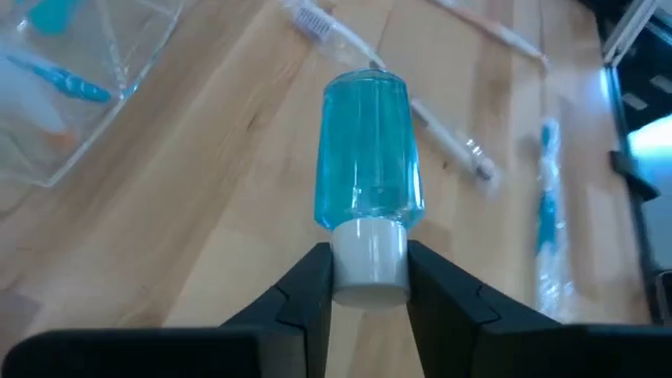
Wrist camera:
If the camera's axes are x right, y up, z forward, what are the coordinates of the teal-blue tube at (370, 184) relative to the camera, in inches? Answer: (0.4, 0.1, 4.1)
